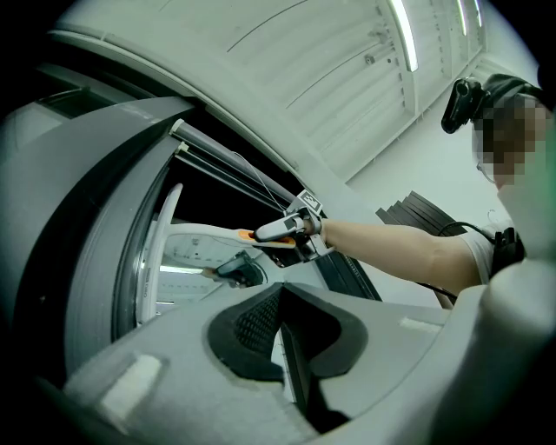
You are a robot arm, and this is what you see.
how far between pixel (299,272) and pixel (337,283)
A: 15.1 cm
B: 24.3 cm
B
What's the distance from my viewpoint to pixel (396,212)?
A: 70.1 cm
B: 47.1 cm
A
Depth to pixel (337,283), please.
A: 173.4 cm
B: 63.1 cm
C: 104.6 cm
B
